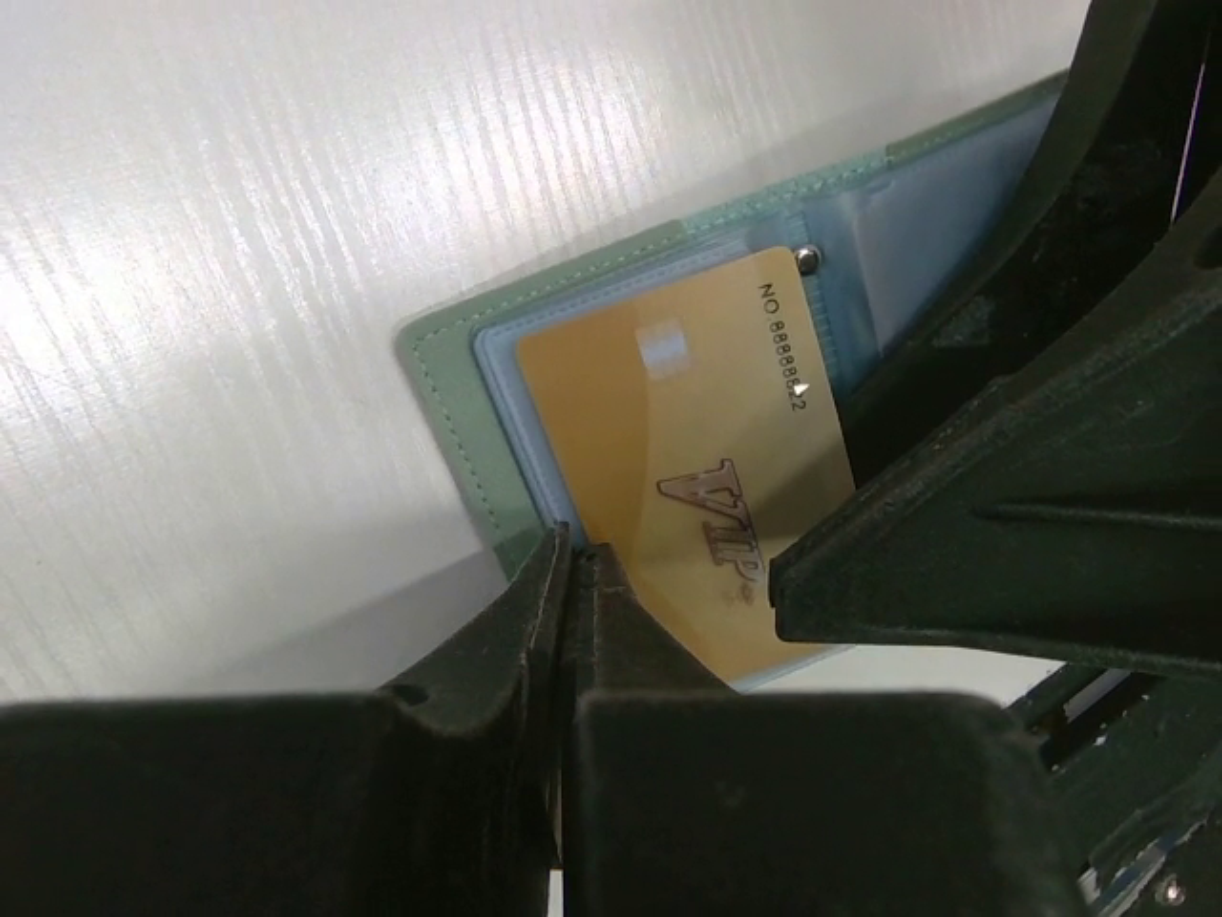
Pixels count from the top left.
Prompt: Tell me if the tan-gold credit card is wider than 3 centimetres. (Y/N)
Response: Y

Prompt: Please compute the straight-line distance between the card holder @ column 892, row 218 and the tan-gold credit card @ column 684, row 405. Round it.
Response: approximately 6 centimetres

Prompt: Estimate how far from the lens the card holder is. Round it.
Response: approximately 15 centimetres

